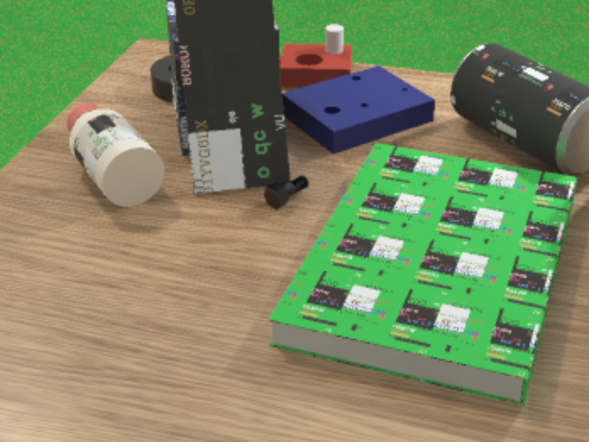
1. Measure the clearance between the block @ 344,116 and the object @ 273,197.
55 mm
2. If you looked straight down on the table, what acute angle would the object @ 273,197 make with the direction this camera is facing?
46°
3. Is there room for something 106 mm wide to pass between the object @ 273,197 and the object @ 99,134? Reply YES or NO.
NO
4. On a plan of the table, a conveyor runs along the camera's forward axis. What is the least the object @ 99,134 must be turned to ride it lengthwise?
30°
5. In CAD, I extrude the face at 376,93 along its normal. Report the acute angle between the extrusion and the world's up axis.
0°
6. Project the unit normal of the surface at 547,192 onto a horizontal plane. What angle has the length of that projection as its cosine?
90°
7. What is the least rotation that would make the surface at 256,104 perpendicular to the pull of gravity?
60°
